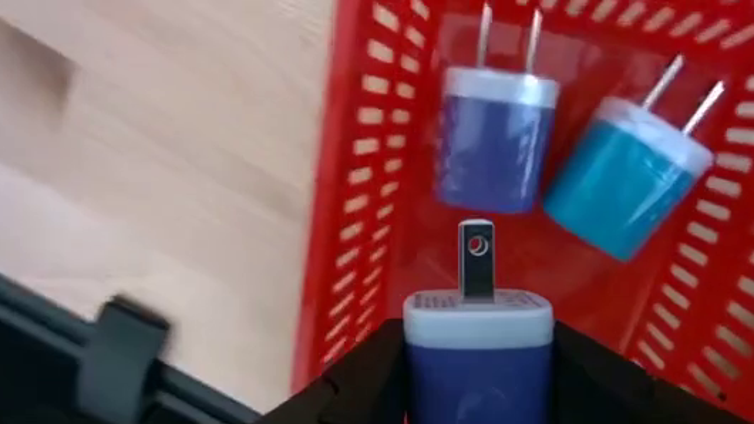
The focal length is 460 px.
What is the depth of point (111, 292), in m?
0.177
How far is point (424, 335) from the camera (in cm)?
8.5
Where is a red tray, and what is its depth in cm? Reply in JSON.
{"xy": [719, 310], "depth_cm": 12.7}
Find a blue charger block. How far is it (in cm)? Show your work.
Pixel: (620, 185)
Endpoints: (574, 150), (671, 210)
Size in the image = √((671 − 574)² + (210 − 150)²) = 114 px
Physical size ≈ 2.9 cm
Depth = focal length × physical size / size in the image = 460 × 2.9 / 114 = 11.7 cm
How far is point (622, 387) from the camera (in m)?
0.071
